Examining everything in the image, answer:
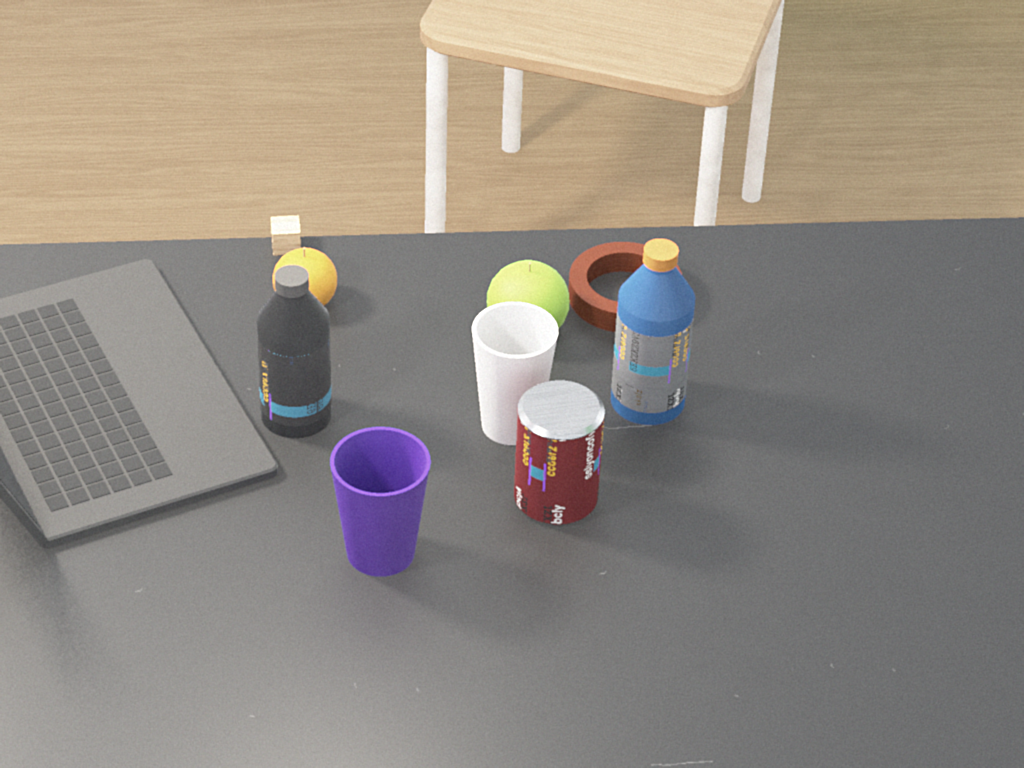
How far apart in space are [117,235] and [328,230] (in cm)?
30.9

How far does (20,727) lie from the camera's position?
2034 millimetres

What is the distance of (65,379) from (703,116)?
6.165 feet

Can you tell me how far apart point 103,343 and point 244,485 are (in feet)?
0.745

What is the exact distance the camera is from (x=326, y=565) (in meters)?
2.178

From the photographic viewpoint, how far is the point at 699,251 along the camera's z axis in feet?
8.244

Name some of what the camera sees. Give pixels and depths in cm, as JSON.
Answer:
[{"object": "cube", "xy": [285, 234], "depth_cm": 247.2}, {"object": "can", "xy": [558, 452], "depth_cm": 215.9}]

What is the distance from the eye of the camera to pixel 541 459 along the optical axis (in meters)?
2.169

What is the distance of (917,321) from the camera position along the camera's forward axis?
244.3 cm

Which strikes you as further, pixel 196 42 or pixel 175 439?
pixel 196 42

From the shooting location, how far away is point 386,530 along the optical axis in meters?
2.123

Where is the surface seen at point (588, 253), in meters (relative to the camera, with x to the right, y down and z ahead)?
(0.074, -0.126, 2.467)

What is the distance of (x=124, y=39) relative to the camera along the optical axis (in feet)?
13.526

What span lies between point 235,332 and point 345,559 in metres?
0.316

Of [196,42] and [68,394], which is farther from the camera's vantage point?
[196,42]

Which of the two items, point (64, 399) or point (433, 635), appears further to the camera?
point (64, 399)

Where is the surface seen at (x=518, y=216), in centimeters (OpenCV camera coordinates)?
(1.0, -25.0, 381.0)

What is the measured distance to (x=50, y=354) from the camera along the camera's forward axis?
234.9 centimetres
